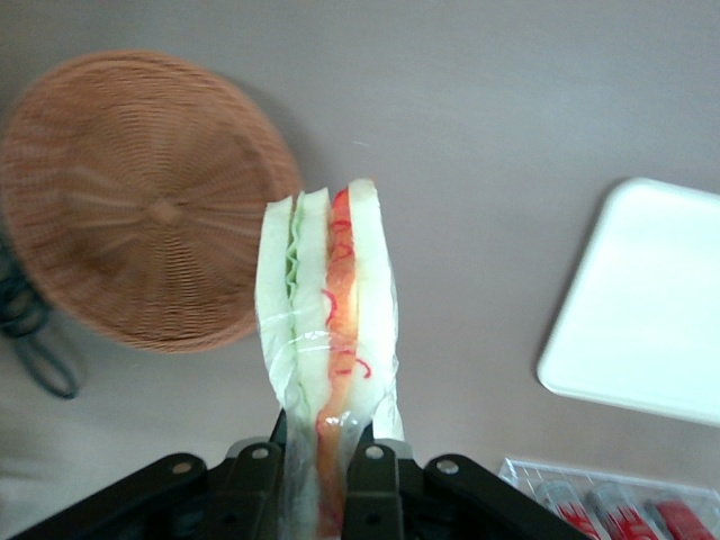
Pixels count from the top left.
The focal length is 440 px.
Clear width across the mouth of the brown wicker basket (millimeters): 273 mm
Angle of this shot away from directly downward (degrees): 20 degrees
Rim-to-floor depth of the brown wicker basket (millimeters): 42 mm
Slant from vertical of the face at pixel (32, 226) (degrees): 34 degrees
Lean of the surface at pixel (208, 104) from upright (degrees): 32 degrees
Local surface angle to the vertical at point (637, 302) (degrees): 89 degrees
